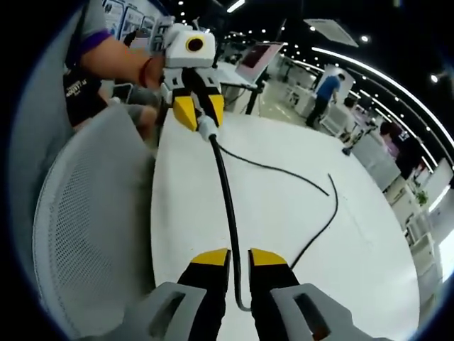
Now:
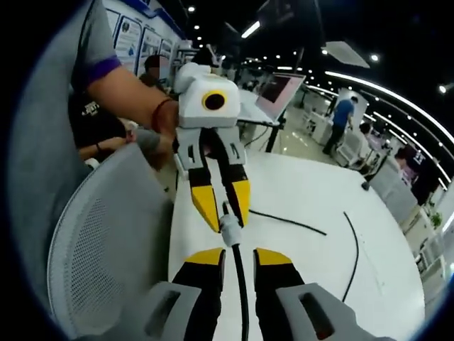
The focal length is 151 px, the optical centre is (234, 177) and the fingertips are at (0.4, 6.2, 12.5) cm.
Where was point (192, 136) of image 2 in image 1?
[176, 72]
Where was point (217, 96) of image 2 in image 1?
[197, 40]
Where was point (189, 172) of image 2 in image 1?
[173, 91]
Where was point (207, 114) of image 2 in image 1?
[189, 55]
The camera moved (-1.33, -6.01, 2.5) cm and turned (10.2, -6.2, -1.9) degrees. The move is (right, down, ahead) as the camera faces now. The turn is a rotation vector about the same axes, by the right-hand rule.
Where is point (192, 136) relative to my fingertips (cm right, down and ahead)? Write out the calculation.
Same point in image 1: (176, 72)
Lens distortion: too large to triangulate
Depth by eye ≈ 18.0 cm
Right of the camera ≈ -5.2 cm
Down from the camera ≈ -5.1 cm
From the fingertips = (right, down, depth) - fingertips = (-5.2, -5.1, 18.0) - (0.4, 6.2, 12.5) = (-5.6, -11.3, 5.5) cm
Is that point where the fingertips would close? no
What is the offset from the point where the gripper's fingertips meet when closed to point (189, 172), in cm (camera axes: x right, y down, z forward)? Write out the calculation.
Same point in image 1: (173, 91)
Lens distortion: too large to triangulate
Depth by eye ≈ 16.2 cm
Right of the camera = (x - centre x) × depth / focal length = (189 - 234) × 16.2 / 151 = -4.8 cm
Down from the camera = (y - centre y) × depth / focal length = (172 - 177) × 16.2 / 151 = -0.5 cm
From the fingertips = (right, down, depth) - fingertips = (-4.8, -0.5, 16.2) - (0.4, 6.2, 12.5) = (-5.2, -6.7, 3.7) cm
Is that point where the fingertips would close? no
